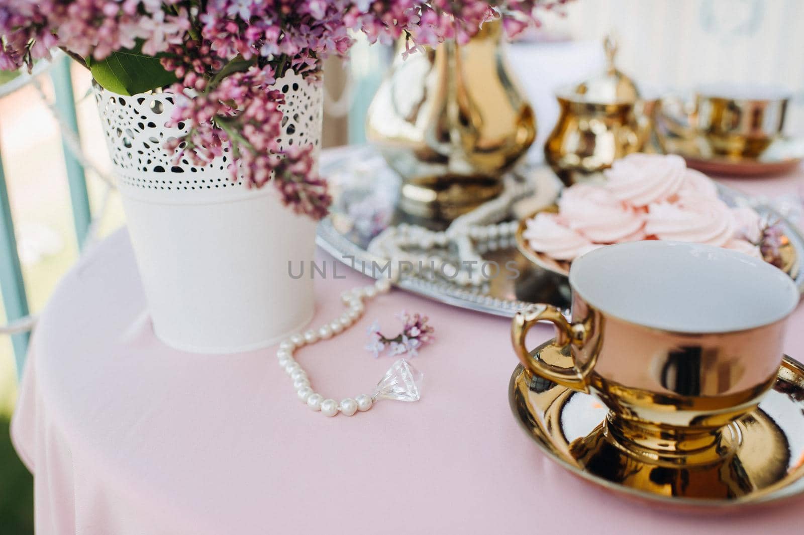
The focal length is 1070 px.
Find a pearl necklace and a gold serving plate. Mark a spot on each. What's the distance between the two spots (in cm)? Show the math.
Pearl necklace: at (384, 390), depth ≈ 52.6 cm
Gold serving plate: at (563, 264), depth ≈ 61.7 cm
Gap in the image plane ≈ 11.9 cm
Depth gap = 61.7 − 52.6 = 9.1 cm
Total distance = √(gap in the image plane² + depth gap²) = √(11.9² + 9.1²) = 15.0 cm
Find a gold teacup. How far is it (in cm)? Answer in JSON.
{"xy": [666, 342], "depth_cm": 43.9}
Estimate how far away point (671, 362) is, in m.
0.442
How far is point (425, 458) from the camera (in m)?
0.482
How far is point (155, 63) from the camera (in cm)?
49.6
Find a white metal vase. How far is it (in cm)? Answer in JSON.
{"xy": [211, 230], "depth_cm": 53.6}
